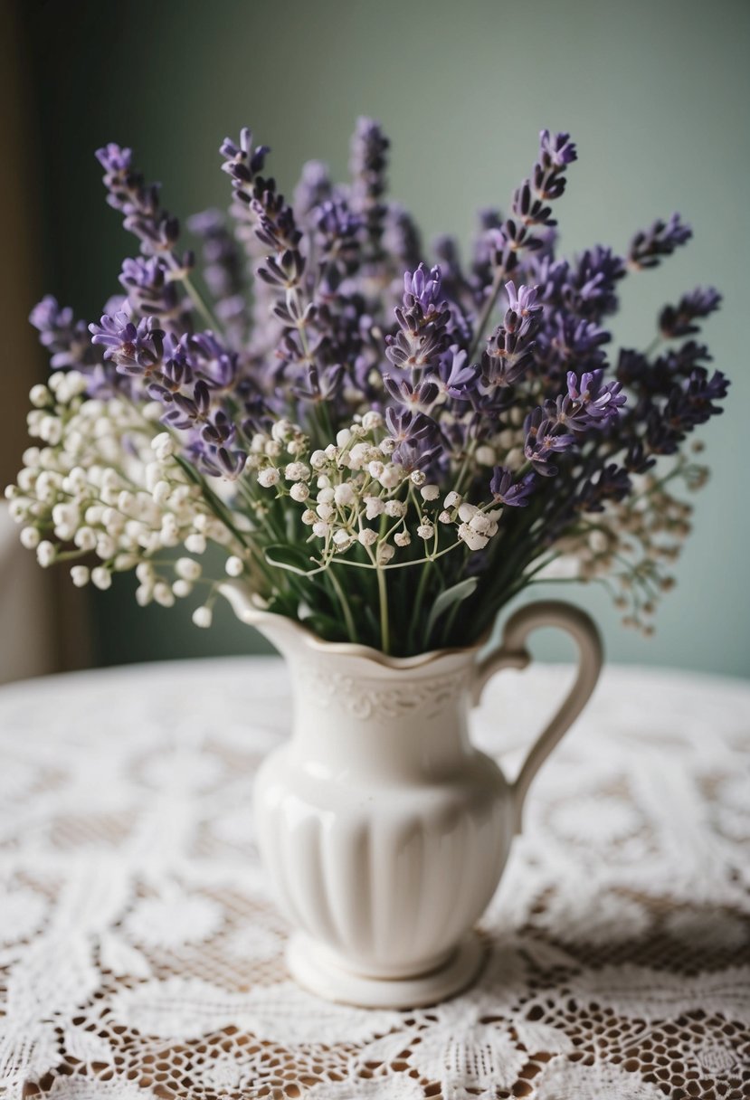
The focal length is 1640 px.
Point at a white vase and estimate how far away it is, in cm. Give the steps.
Pixel: (393, 808)
Endpoints: (351, 1002), (423, 656)
Size in pixels = √((423 - 351)² + (1002 - 656)²) = 353 px
True size ≈ 14.9 cm
Depth = focal length × true size / size in pixels = 1640 × 14.9 / 353 = 69.2 cm
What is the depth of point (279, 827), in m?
0.69
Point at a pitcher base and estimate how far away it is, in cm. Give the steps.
Pixel: (383, 989)
Endpoints: (292, 976), (473, 978)
Size in pixels = √((473 - 292)² + (978 - 976)²) = 181 px
True size ≈ 7.8 cm
Depth = focal length × true size / size in pixels = 1640 × 7.8 / 181 = 70.7 cm
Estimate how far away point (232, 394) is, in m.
0.67
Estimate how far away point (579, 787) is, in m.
0.90
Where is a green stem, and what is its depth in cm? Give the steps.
Pixel: (383, 611)
Endpoints: (378, 565), (386, 652)
Size in pixels = √((386 - 378)² + (652 - 565)²) = 87 px
True size ≈ 3.4 cm
Depth = focal length × true size / size in pixels = 1640 × 3.4 / 87 = 64.1 cm
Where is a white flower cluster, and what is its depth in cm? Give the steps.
Pixel: (366, 495)
Endpoints: (251, 449), (488, 541)
Size in pixels = √((488 - 251)² + (541 - 449)²) = 254 px
True size ≈ 9.3 cm
Depth = focal length × true size / size in pixels = 1640 × 9.3 / 254 = 60.0 cm
